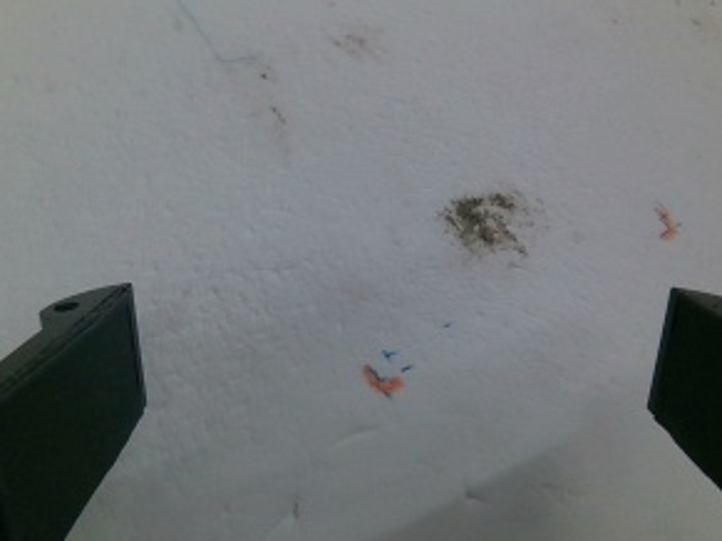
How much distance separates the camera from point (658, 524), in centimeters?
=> Approx. 11.4 cm
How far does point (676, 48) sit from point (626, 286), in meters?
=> Approx. 0.115 m
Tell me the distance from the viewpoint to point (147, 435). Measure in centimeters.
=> Approx. 10.4 cm
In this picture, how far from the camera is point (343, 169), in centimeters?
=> Approx. 14.5 cm
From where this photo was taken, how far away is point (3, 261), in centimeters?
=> Approx. 11.5 cm
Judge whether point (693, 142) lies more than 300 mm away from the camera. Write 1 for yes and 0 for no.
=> 0
